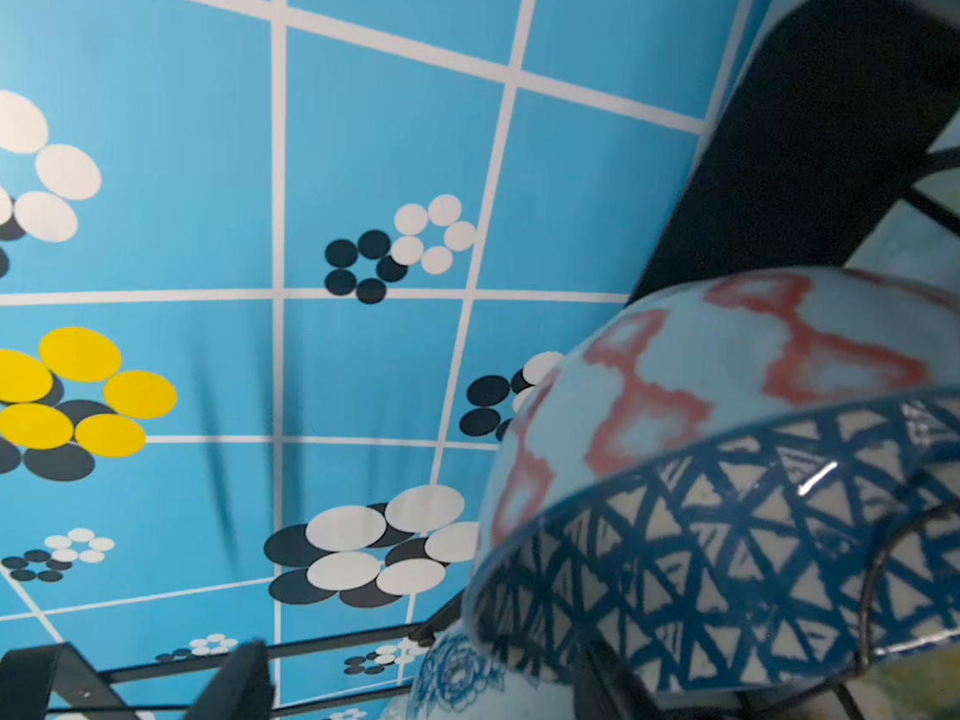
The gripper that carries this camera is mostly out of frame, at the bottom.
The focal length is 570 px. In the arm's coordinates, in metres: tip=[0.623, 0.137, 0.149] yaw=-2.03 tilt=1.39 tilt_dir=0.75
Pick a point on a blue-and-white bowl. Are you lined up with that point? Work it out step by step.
Blue-and-white bowl: at (795, 538)
Going straight down, the gripper lands at: (407, 674)
Error right in the picture ≈ -0.033 m (measured parallel to the ground, though from here the point appears right of the landing spot)
Error up in the picture ≈ 0.001 m
Picture right, in the arm's axes = (cos(yaw), sin(yaw)) = (cos(-2.03), sin(-2.03)) = (-0.443, -0.896)
Picture up, in the arm's axes = (-sin(yaw), cos(yaw)) = (0.896, -0.443)
Move = error right · picture right + error up · picture up = -0.033 · (-0.443, -0.896) + 0.001 · (0.896, -0.443) = (0.016, 0.029) m
New position = tip + move = (0.623, 0.137) + (0.016, 0.029) = (0.639, 0.166) m
Length of the move = √(0.016² + 0.029²) = 0.033 m
Lined up (within 0.02 m)? 0.033 ≥ 0.02, so no
